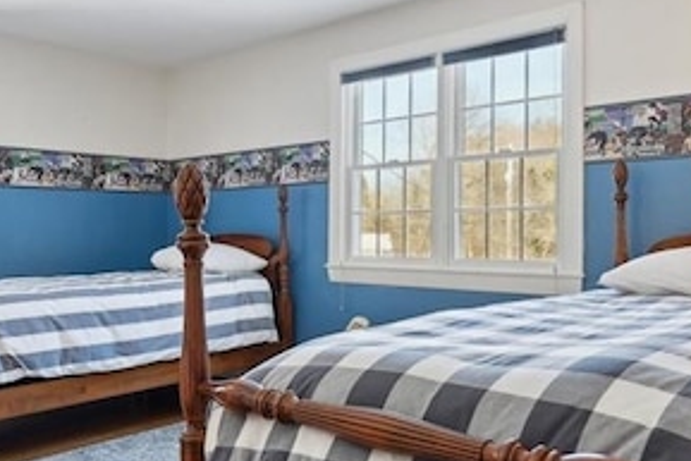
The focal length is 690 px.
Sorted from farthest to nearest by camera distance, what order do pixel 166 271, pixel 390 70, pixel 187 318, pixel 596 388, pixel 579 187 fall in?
pixel 166 271
pixel 390 70
pixel 579 187
pixel 187 318
pixel 596 388

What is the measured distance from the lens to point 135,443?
350 cm

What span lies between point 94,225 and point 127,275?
0.87 meters

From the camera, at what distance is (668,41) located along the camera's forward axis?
9.50 ft

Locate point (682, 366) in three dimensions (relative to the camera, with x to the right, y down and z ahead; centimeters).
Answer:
(51, 21, 98)

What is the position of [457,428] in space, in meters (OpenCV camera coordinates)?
(0.17, 0.29, 0.98)

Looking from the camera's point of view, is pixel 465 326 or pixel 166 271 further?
pixel 166 271

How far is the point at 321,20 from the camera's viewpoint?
434 cm

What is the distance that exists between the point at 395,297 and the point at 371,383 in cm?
283

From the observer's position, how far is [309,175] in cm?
448

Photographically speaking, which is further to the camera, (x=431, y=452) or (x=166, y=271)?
(x=166, y=271)

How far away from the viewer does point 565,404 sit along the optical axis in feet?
3.01

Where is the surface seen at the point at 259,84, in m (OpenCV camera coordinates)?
(-0.57, -1.00, 4.90)

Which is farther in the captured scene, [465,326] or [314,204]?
[314,204]

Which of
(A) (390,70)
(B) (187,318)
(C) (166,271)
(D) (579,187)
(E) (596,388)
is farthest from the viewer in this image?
(C) (166,271)

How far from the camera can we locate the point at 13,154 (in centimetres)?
493

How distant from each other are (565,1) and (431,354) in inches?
103

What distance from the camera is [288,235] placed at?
14.9 feet

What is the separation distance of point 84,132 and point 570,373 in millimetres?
4913

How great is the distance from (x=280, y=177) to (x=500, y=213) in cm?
170

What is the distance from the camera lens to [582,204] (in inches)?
124

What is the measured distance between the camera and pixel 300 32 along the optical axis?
461cm

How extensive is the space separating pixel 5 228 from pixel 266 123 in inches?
74.0
